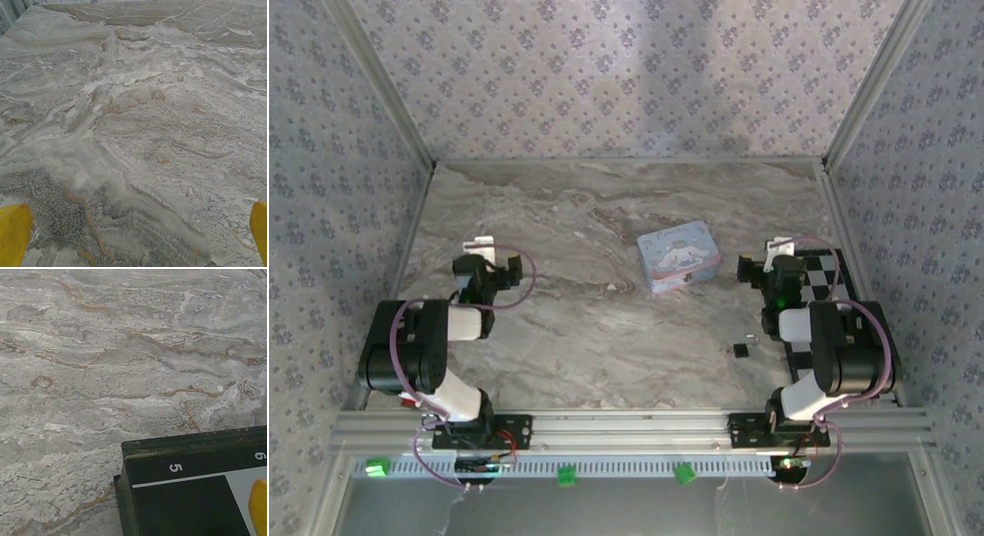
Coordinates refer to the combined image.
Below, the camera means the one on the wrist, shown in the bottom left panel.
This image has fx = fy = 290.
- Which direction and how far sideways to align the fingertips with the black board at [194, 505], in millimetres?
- 33 millimetres right
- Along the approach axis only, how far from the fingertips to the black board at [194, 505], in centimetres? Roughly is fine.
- 1 centimetre
